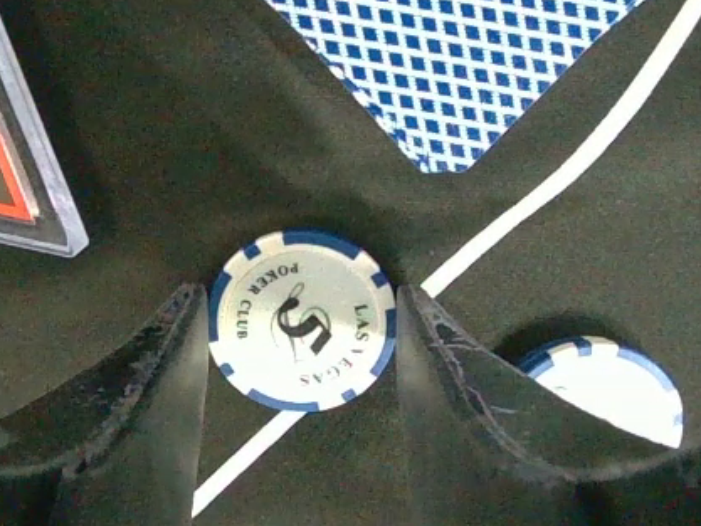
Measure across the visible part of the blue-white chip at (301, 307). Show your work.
Physical size ≈ 3.9 cm
Edges: (301, 231), (301, 412)
Size in pixels = 412 − 231 = 181 px
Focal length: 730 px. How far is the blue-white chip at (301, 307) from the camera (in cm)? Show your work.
Distance from the camera = focal length × physical size / size in pixels = 730 × 3.9 / 181 = 15.7 cm
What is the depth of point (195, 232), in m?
0.149
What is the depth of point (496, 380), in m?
0.093
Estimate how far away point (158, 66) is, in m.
0.141
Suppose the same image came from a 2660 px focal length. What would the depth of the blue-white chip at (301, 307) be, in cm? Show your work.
Distance from the camera = focal length × physical size / size in pixels = 2660 × 3.9 / 181 = 57.3 cm
